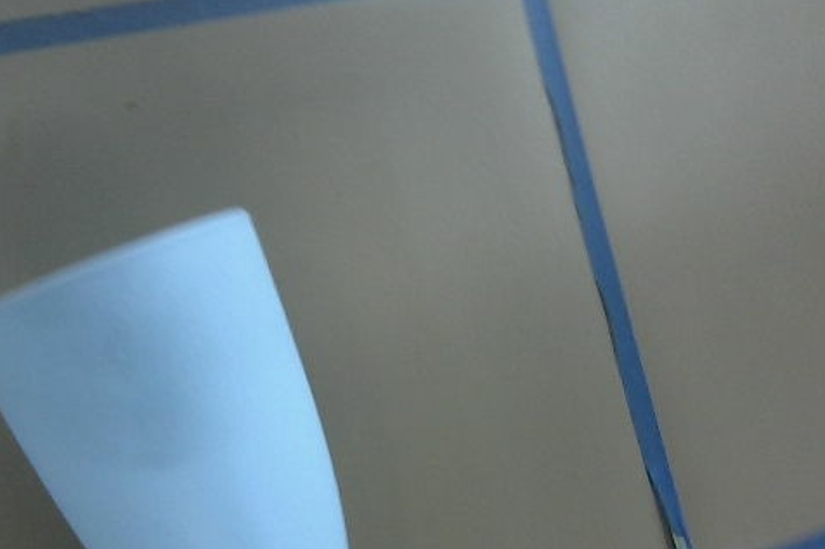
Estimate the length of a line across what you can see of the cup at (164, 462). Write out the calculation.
Real size ≈ 7.3 cm
Endpoints: (57, 504), (314, 404)
Size in the image = sqrt((314 - 57)^2 + (504 - 404)^2) = 276 px
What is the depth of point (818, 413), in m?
0.311
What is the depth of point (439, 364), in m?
0.273
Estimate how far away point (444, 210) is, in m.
0.275
